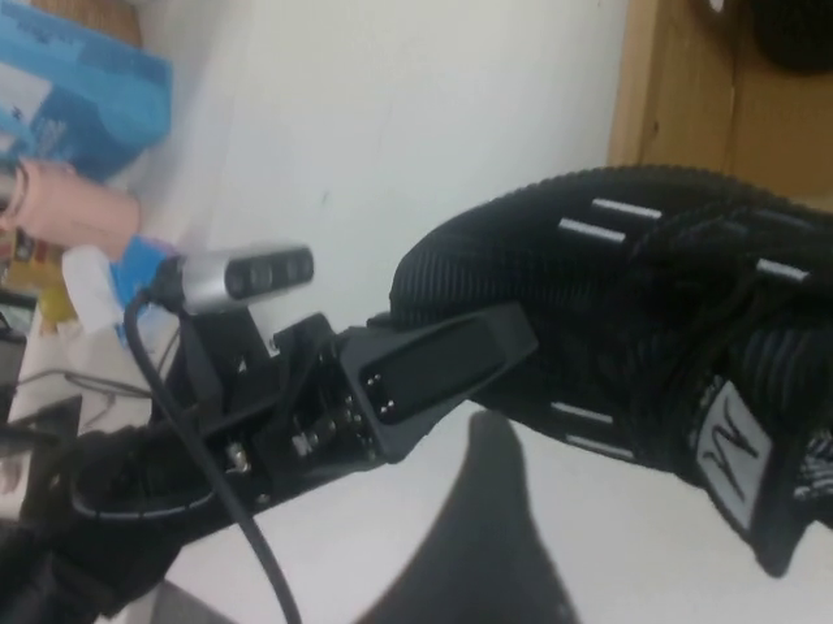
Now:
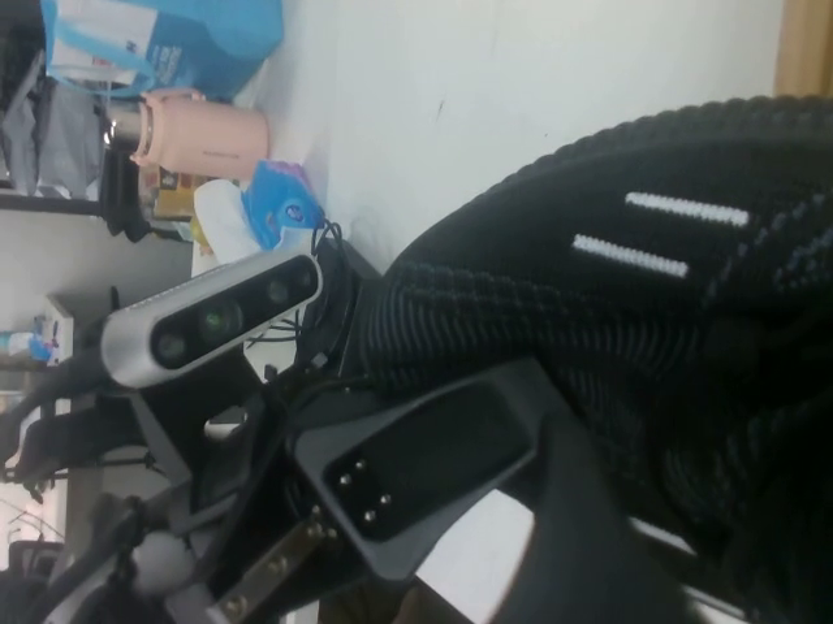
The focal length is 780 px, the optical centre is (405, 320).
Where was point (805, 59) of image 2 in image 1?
[627, 144]
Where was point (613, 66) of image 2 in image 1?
[476, 171]
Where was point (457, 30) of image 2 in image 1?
[345, 136]
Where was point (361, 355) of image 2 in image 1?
moved
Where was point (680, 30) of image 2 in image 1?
[529, 147]
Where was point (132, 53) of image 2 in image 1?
[16, 120]
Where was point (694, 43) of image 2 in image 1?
[540, 157]
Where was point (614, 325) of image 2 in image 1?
moved
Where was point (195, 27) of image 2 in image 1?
[86, 108]
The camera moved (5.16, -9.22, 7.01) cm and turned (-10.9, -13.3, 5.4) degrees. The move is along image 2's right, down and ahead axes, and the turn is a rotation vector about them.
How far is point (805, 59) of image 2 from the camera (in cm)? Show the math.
Match in image 1: (627, 144)
Lens distortion: small
Corrected for the turn = (627, 144) rotated by (10.9, 13.3, -5.4) degrees = (837, -84)
Disparity in y = -84 - 59 = -143 px
Pixels from centre = -84 - 320 = -404 px
Depth = (focal length · move down - pixels from centre · move ahead) / disparity = (780 · (-9.22) - (-404) · 7.01) / (-143) = (-7191.6 - (-2832.04)) / (-143) = -4359.56 / (-143) = 30.5 cm
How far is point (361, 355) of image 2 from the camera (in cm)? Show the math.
Match in image 1: it moved, so can't triangulate
Estimated depth ≈ 20.8 cm
